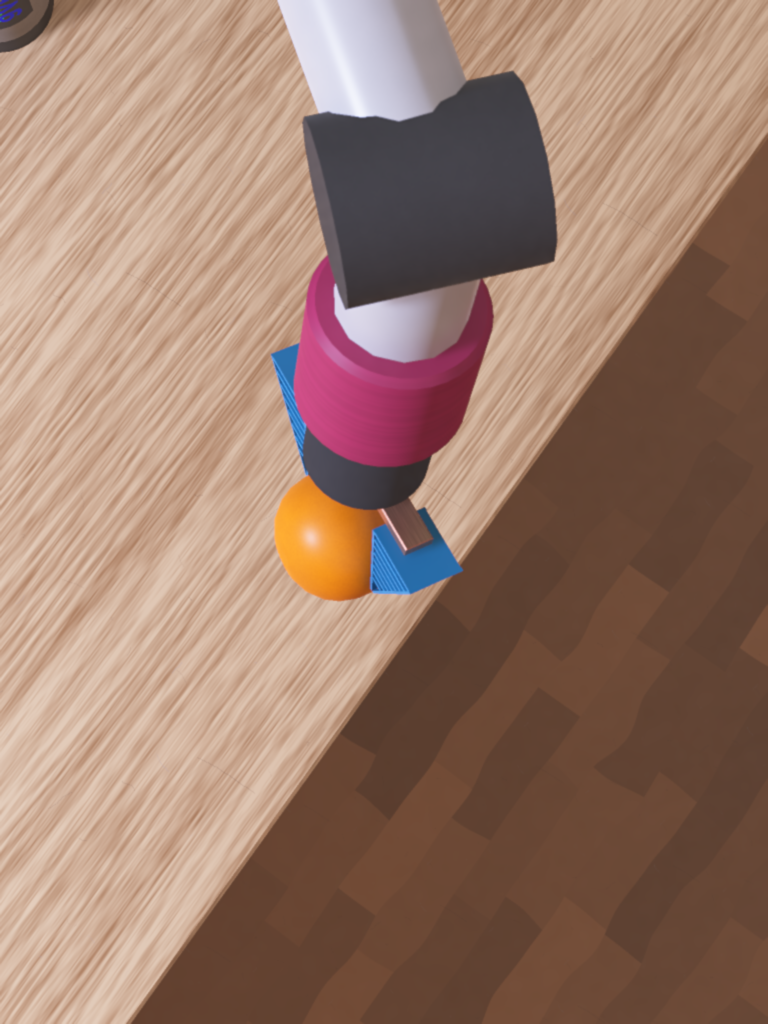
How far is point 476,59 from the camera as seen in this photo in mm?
1032

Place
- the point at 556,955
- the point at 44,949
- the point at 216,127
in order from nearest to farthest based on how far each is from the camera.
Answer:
the point at 44,949 → the point at 216,127 → the point at 556,955

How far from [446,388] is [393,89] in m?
0.127

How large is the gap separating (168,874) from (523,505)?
3.284ft

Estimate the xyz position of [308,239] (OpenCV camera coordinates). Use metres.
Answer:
(-0.043, -0.155, 1.015)

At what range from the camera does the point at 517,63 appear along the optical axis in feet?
3.389

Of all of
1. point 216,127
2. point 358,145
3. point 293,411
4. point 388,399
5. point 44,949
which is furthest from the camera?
point 216,127

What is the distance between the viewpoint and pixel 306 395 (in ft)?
2.316

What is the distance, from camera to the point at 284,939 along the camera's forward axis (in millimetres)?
1840

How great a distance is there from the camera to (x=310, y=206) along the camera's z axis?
3.337 ft

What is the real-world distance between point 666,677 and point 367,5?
138.1 centimetres

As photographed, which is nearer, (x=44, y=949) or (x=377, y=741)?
(x=44, y=949)

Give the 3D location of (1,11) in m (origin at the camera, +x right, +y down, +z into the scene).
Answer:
(-0.208, -0.273, 0.970)

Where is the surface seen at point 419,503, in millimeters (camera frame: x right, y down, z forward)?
(20, -5, 997)

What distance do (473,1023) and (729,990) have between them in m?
0.269

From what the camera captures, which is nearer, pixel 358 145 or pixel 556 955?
pixel 358 145

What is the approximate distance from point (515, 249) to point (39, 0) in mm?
501

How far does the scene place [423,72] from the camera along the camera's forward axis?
590 millimetres

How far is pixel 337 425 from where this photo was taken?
0.700 m

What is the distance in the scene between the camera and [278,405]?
1.001 m

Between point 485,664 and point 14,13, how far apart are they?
105.2 cm

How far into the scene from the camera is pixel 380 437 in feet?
2.285

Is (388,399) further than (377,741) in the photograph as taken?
No
